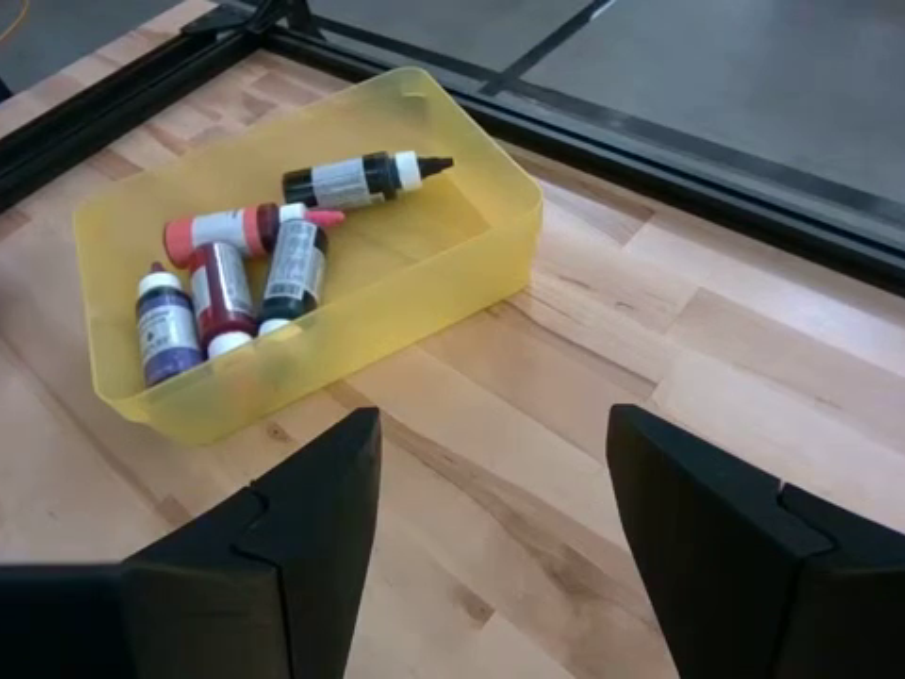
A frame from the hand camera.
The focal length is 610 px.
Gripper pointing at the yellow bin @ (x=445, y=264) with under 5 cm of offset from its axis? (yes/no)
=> yes
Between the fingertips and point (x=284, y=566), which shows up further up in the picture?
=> the fingertips
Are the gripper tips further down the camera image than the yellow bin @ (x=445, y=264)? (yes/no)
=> yes
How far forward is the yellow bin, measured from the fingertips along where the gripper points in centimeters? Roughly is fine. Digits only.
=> 23
